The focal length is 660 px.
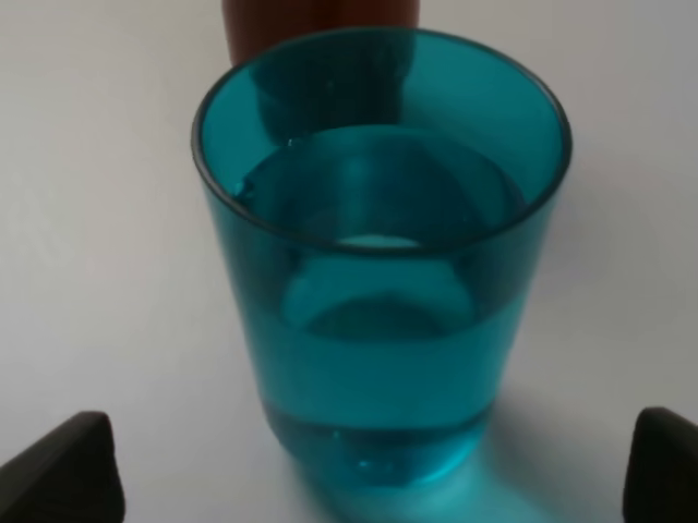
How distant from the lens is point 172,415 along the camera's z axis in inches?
7.91

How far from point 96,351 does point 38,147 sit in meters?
0.113

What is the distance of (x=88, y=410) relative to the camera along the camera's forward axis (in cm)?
20.3

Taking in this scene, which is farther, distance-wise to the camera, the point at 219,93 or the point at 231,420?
the point at 231,420

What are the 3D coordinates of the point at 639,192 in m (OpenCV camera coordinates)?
(0.111, -0.027, 0.258)

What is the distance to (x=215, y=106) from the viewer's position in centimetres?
13.3

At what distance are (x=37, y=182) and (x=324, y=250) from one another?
0.673ft

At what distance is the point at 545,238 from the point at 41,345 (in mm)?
176

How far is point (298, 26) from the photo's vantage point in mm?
237

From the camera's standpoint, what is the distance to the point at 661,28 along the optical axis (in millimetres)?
330

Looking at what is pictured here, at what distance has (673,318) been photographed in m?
0.220

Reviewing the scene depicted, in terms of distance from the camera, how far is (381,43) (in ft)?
0.504

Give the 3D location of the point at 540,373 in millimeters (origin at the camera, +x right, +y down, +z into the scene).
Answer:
(59, 34, 207)

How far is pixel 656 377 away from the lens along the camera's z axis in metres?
0.206

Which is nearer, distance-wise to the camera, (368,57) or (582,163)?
(368,57)

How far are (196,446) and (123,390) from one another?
0.031 metres

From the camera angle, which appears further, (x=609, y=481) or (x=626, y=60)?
(x=626, y=60)
